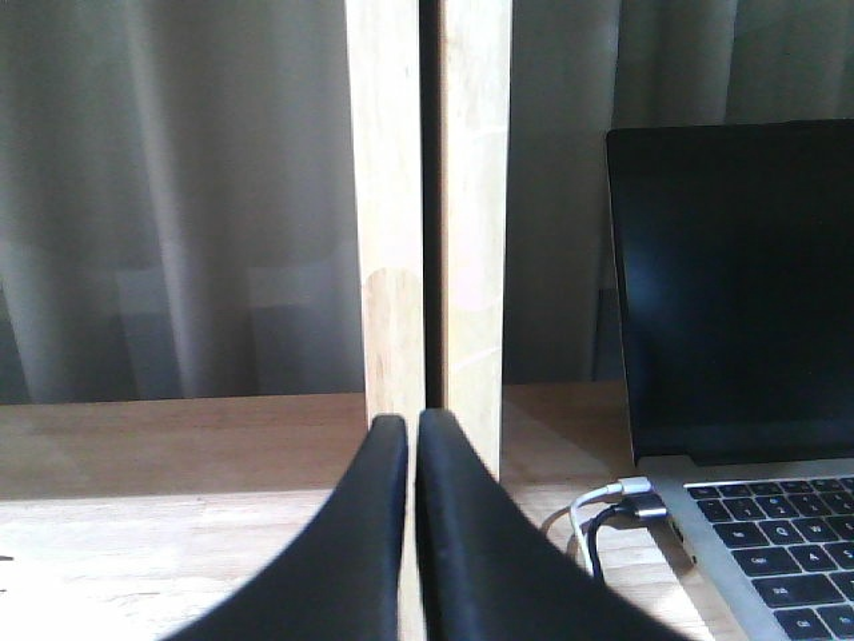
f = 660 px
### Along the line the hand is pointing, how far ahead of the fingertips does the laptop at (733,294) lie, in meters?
The forward offset of the laptop at (733,294) from the gripper's fingertips along the gripper's axis is 0.29 meters.

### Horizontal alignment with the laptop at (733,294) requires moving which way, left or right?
Measured against the claw, the laptop at (733,294) lies right.

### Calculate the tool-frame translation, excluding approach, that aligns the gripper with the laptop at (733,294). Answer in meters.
In the gripper's frame, pointing the fingers straight at the laptop at (733,294) calls for a shift of 0.21 meters to the right and 0.09 meters down.

